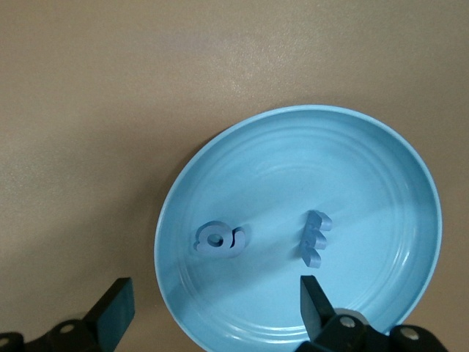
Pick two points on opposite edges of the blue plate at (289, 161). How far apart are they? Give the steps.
Physical size ≈ 18.9 cm
Edges: (155, 256), (438, 199)
Size in the image = √((438 - 155)² + (256 - 199)²) = 289 px
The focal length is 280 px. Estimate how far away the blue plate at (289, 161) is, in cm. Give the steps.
Distance from the camera = focal length × physical size / size in the image = 280 × 18.9 / 289 = 18.3 cm
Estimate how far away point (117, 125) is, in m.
0.184
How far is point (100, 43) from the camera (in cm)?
17.2
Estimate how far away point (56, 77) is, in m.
0.174
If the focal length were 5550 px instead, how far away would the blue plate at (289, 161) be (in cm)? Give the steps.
Distance from the camera = focal length × physical size / size in the image = 5550 × 18.9 / 289 = 363.0 cm
